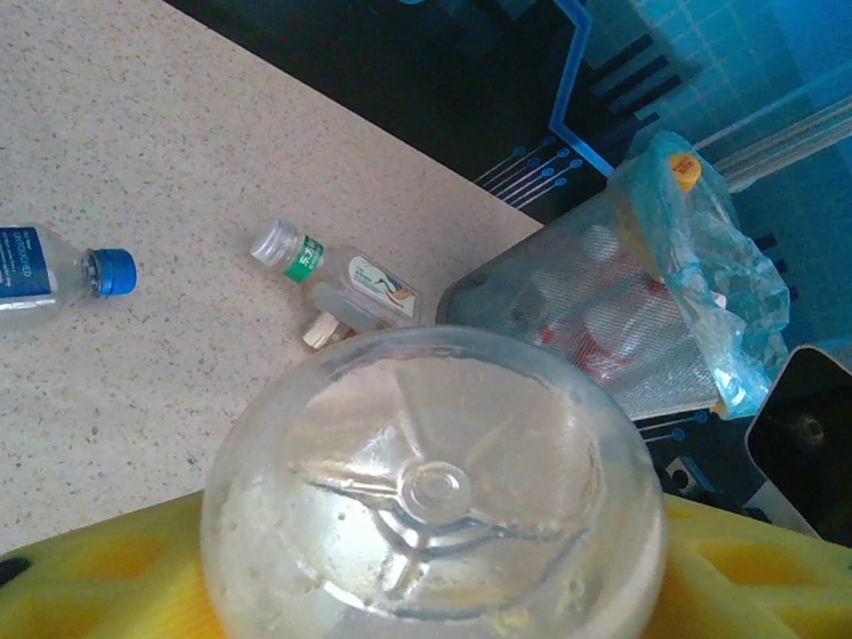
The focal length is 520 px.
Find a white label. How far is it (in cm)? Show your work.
Pixel: (370, 280)
Edge pixels: (348, 265), (413, 308)
Size in pixels = √((413 − 348)² + (308 − 265)²) = 78 px
Actual size ≈ 7.4 cm
Depth = focal length × actual size ÷ size in pixels = 520 × 7.4 ÷ 78 = 49.3 cm
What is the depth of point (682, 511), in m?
0.08
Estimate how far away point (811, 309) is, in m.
0.70
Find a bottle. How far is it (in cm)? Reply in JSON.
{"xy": [45, 272], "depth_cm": 28.5}
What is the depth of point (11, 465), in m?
0.29
